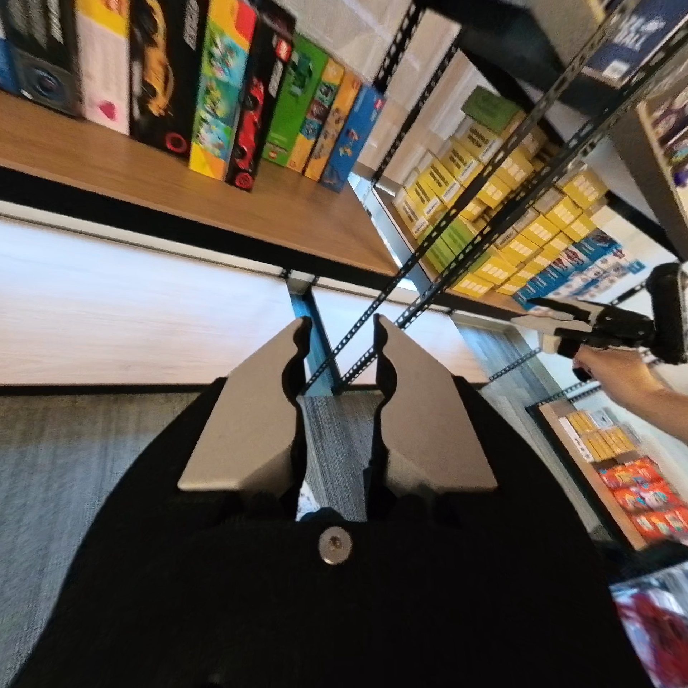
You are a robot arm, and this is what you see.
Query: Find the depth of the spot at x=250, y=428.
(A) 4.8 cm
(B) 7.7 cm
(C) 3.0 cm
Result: (B)
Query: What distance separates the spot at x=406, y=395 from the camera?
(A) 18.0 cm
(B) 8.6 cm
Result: (B)
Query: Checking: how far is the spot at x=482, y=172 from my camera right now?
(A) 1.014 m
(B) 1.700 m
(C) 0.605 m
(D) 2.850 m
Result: (C)
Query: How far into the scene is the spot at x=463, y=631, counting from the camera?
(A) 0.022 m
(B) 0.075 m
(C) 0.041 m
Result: (C)
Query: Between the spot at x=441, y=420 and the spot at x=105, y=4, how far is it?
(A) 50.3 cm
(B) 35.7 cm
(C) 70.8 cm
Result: (C)
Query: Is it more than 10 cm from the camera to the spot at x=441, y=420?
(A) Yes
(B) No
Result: (B)
